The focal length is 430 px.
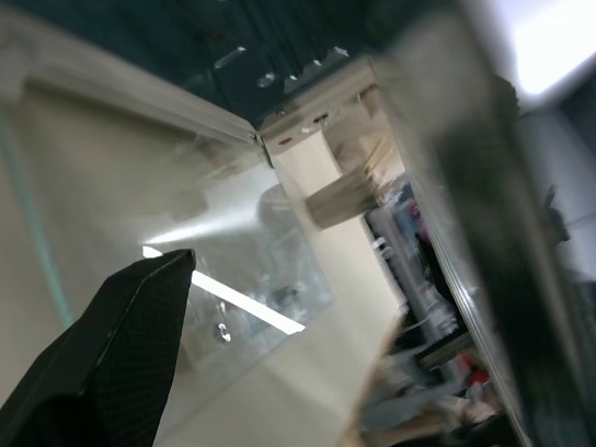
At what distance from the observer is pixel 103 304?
6.9cm

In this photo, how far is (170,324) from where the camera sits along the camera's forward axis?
0.277ft

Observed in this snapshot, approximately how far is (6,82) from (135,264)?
4.58 inches

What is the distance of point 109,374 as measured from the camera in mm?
61

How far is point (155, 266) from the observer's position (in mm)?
82

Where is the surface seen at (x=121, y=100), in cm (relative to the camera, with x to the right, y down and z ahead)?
(-8.6, -6.0, 21.3)

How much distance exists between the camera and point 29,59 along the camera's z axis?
0.163 meters

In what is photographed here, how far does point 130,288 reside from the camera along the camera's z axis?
72mm

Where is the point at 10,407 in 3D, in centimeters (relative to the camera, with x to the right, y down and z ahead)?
(-3.9, 2.5, 5.8)

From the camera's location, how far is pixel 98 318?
67 millimetres

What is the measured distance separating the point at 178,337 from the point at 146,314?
0.019 meters

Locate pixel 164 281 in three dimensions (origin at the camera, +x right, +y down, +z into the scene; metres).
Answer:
(-0.025, 0.011, 0.083)

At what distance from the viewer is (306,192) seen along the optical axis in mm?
507

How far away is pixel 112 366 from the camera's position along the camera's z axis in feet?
0.203
